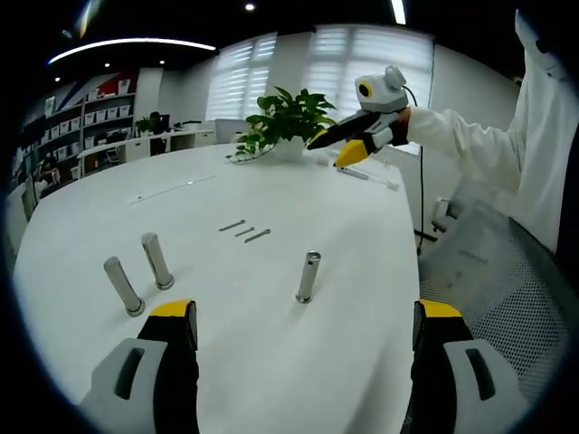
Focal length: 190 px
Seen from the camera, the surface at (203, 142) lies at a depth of 261.3cm.
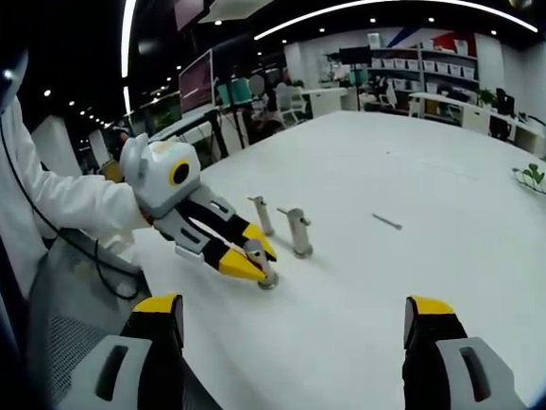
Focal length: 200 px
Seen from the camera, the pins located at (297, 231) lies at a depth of 22.9cm.
